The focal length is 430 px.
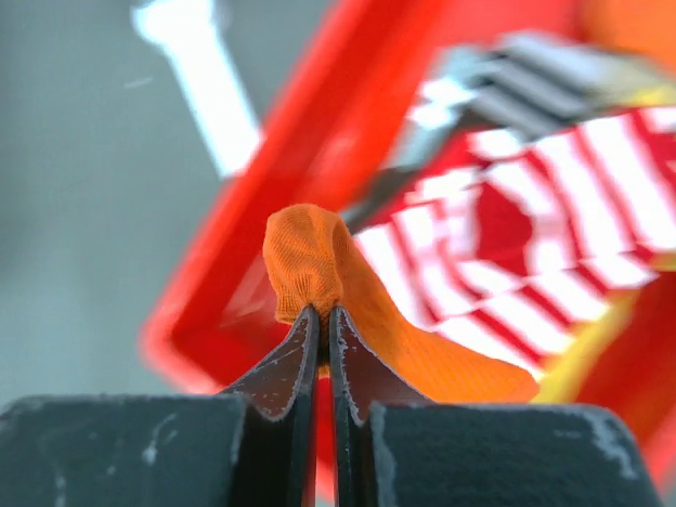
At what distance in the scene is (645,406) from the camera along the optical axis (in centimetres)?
24.3

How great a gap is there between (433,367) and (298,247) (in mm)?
65

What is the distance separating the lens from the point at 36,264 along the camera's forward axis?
0.39m

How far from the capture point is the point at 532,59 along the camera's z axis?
0.28 metres

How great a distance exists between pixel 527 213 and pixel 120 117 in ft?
1.13

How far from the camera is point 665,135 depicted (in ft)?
0.84

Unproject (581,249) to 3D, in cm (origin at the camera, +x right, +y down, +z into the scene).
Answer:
(14.7, -0.2, 25.5)

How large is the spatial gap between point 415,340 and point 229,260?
0.18m

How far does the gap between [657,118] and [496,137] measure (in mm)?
94

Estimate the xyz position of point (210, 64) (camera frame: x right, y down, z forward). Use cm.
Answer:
(-10.3, -15.3, 34.4)

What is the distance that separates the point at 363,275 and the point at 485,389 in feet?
0.20

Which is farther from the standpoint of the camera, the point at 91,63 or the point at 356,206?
the point at 91,63

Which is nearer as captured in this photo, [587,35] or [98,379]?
[587,35]

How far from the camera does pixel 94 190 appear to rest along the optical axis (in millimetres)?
377

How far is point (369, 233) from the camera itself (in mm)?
282

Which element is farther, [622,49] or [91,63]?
[91,63]

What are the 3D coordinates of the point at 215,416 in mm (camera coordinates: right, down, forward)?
(-10, 13, 33)

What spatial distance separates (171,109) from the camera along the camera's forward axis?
36.5 cm

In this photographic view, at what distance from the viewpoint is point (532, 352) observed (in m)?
0.27

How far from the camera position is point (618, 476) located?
30 mm

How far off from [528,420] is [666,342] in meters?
0.30
